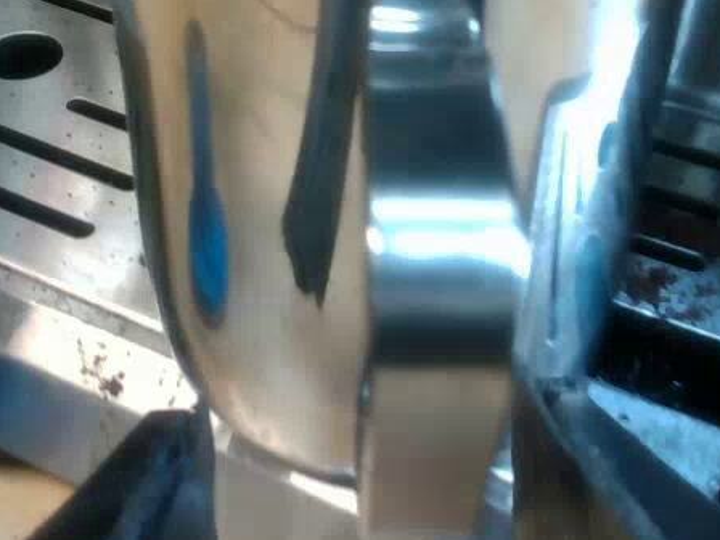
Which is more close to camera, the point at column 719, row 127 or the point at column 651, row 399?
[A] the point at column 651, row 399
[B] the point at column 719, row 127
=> A
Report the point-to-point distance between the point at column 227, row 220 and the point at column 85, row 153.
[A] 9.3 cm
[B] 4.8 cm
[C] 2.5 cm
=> A
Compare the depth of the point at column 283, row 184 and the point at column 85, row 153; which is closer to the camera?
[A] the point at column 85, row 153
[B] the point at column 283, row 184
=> B
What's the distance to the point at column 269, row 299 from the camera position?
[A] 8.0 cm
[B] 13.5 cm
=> B
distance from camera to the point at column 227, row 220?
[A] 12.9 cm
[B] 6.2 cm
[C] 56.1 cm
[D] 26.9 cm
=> A
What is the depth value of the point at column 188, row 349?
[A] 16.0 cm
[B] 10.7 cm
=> A
